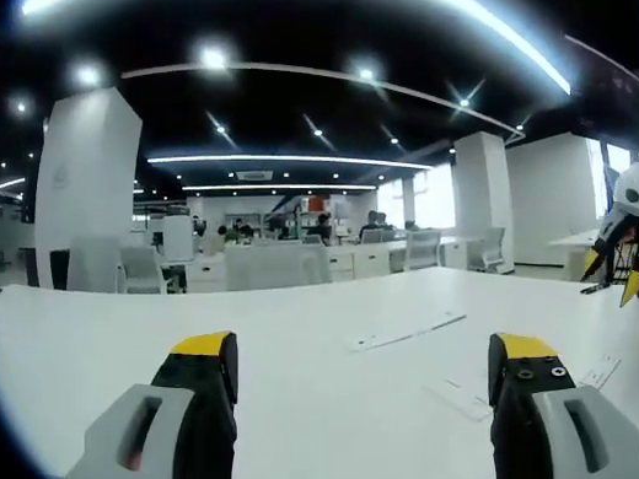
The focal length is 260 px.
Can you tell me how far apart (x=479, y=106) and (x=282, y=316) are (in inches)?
172.12

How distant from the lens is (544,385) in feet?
0.17

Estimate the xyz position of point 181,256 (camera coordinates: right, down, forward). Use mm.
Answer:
(-1378, 164, 2314)

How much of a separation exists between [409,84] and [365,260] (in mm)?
2566

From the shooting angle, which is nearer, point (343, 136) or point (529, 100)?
point (529, 100)

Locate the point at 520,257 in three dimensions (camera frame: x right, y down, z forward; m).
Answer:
(4.150, 0.397, 4.240)

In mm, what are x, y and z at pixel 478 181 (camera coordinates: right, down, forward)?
(2816, -1061, 3948)

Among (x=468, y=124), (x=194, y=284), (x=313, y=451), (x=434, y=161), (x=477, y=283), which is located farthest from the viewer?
(x=434, y=161)

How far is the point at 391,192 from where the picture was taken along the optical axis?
5958 millimetres

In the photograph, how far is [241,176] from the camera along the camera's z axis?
231.59 inches

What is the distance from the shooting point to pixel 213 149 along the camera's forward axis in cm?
509.7

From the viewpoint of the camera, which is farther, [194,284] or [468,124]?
[468,124]

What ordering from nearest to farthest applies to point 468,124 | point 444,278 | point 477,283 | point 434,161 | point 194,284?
point 477,283 → point 444,278 → point 194,284 → point 468,124 → point 434,161

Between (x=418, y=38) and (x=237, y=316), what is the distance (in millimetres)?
3191

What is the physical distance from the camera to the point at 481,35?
1.83 metres

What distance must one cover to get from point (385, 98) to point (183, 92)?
321.3 cm

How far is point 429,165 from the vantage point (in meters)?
5.65

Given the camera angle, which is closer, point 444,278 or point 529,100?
point 444,278

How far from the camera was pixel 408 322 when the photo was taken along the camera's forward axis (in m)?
0.63

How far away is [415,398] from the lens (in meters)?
0.29

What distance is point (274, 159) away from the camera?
557.3 cm

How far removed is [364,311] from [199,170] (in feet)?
20.53

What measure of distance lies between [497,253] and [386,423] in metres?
3.88
